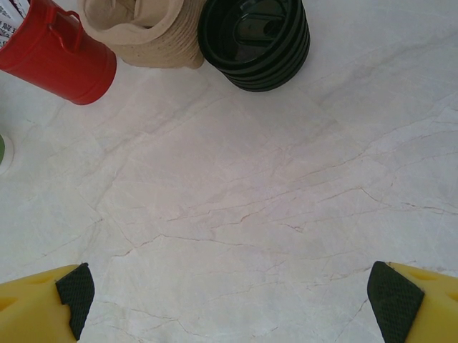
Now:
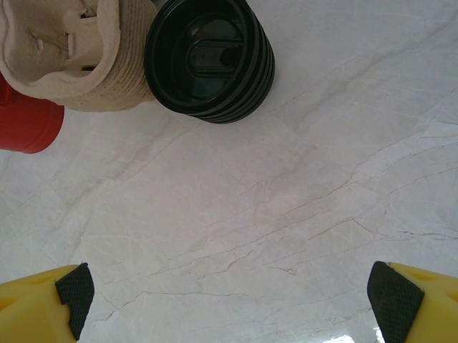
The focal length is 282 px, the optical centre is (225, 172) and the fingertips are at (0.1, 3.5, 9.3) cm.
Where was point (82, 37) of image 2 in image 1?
[147, 2]
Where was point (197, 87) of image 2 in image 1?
[240, 53]
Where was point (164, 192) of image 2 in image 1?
[193, 148]
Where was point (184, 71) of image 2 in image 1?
[230, 37]
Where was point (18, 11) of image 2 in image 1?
out of view
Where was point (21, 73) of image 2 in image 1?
[95, 22]
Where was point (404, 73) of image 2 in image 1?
[425, 65]
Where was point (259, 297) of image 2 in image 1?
[265, 249]
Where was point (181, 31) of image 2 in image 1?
[234, 3]
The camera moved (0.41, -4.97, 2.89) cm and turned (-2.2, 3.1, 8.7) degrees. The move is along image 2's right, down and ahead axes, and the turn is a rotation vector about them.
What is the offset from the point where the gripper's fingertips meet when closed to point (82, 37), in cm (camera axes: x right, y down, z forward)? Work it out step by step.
Same point in image 1: (147, 2)
Lens distortion: small
Without the rotation = (147, 2) rotated by (2.2, -3.1, -8.7) degrees = (101, -1)
Parallax in y = -1 - 37 = -38 px
Pixels from centre = -1 - 172 = -173 px
Depth = (focal length * move down - pixels from centre * move ahead) / parallax = (282 * (-4.97) - (-173) * 2.89) / (-38) = (-1401.54 - (-499.97)) / (-38) = -901.57 / (-38) = 23.7 cm
Right of the camera: about -12.2 cm
Down from the camera: about -11.5 cm
Offset = (right, down, depth) - fingertips = (-12.2, -11.5, 23.7) - (0.1, 3.5, 9.3) = (-12.3, -15.0, 14.4) cm
Between the fingers? no
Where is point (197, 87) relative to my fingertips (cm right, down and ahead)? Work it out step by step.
Same point in image 1: (240, 53)
Lens distortion: small
Without the rotation = (240, 53) rotated by (2.2, -3.1, -8.7) degrees = (206, 40)
Parallax in y = 40 - 87 = -47 px
Pixels from centre = 40 - 172 = -132 px
Depth = (focal length * move down - pixels from centre * move ahead) / parallax = (282 * (-4.97) - (-132) * 2.89) / (-47) = (-1401.54 - (-381.48)) / (-47) = -1020.06 / (-47) = 21.7 cm
Right of the camera = (x - centre x) * depth / focal length = (197 - 225) * 21.7 / 282 = -2.2 cm
Down from the camera = (y - centre y) * depth / focal length = (87 - 172) * 21.7 / 282 = -6.5 cm
Offset = (right, down, depth) - fingertips = (-2.2, -6.5, 21.7) - (0.1, 3.5, 9.3) = (-2.3, -10.0, 12.4) cm
Between the fingers? no
